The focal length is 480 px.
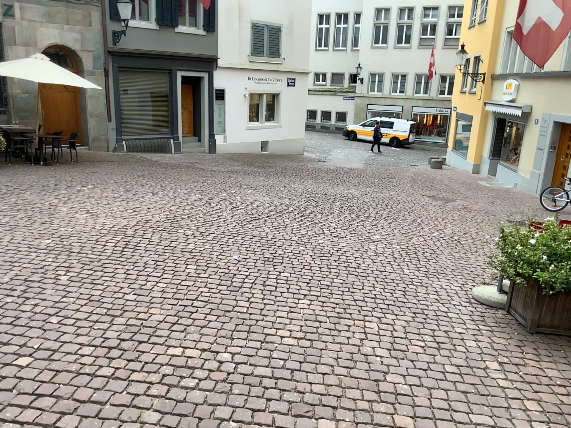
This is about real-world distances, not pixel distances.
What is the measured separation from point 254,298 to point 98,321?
1.24 metres

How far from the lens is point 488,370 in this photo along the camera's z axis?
3094mm

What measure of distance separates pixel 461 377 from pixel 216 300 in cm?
190

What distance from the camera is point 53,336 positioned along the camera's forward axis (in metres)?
3.01

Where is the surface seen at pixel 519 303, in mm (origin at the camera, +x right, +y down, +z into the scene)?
(2038, 759, 4059)

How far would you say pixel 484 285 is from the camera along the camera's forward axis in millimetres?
4816

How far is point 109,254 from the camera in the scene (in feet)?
15.7

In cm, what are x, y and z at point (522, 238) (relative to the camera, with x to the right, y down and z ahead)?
(201, 20, 397)

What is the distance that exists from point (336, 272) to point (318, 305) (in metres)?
0.99

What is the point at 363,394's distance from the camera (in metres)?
2.67

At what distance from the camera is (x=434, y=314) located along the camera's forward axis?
400cm

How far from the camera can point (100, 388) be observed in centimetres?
251

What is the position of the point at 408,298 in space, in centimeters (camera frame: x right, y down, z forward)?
(116, 77, 432)

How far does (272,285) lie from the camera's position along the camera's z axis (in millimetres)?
4332

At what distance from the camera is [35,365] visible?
8.74 ft

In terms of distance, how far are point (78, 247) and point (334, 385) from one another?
3.33 meters

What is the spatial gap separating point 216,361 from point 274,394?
475 millimetres
